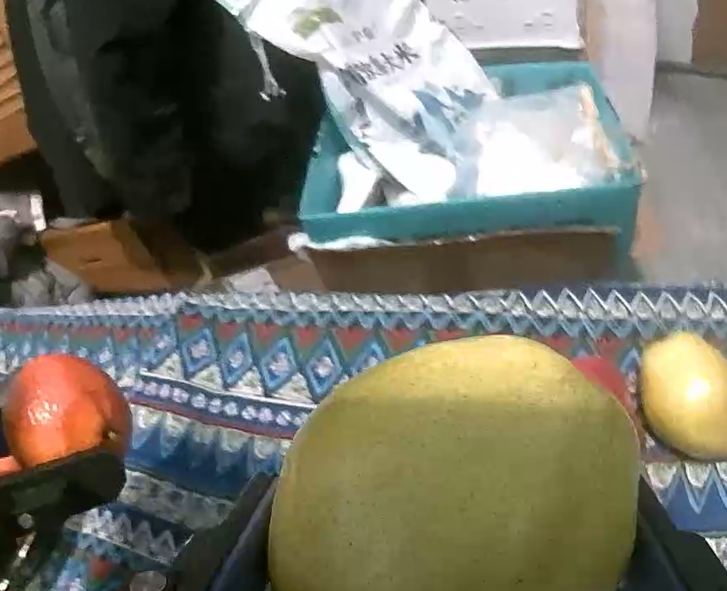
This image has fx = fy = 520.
Looking at this photo, what's the depth of the spot at (85, 31), in centimetres? Roughly is fine. Just the number. 49
Which is further into the scene, the spot at (539, 154) or the spot at (628, 517)? spot at (539, 154)
Work out how much farther the spot at (275, 194) lies from the camera than the spot at (533, 556) does. (Unit: centimetres) Roughly is fine. Just the number. 83
From the camera, how far is the spot at (642, 122), in centimetres? Roughly is fine. Just the number. 100
Roughly how far is the spot at (642, 122) from the spot at (533, 556) in the actual scene, in centimetres? Roughly is fine. Just the number. 118
How far does the camera sit from the spot at (392, 320), in centimetres? Roughly is fine. Just the number. 36
In the actual world, the spot at (275, 194) is how far from the spot at (539, 154), in centimetres? Roughly is fine. Just the number. 52
